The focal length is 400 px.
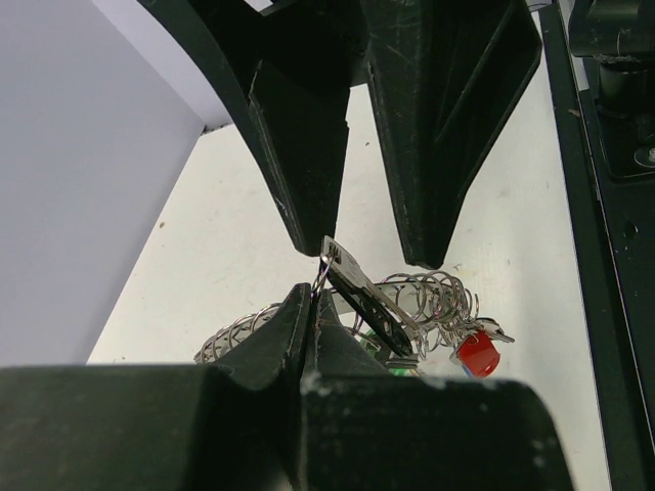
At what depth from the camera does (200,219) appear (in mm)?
719

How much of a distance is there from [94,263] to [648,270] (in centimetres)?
76.1

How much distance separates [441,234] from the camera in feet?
0.412

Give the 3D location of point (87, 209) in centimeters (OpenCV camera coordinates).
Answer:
(-41.5, -7.1, 69.6)

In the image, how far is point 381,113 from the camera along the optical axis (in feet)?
0.361

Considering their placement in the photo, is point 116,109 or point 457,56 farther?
point 116,109

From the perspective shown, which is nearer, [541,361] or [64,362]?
[541,361]

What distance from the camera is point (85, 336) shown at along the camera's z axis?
2.185 ft

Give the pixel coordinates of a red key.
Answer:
(478,354)

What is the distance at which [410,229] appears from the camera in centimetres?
12.3

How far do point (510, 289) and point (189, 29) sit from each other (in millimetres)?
345

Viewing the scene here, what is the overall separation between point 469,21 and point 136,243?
2.545ft

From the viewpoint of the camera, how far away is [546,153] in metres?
0.435

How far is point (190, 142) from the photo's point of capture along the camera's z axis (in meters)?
0.923

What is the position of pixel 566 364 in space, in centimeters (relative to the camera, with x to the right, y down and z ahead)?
(19.2, 9.1, 31.7)

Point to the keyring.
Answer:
(435,299)

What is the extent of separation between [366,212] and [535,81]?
0.267 meters

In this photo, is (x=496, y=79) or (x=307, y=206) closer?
(x=496, y=79)

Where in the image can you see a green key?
(381,353)

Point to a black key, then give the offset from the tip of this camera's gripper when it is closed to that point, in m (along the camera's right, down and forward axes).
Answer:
[360,295], offset (0.018, -0.001, 0.000)

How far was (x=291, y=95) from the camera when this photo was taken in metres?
0.138
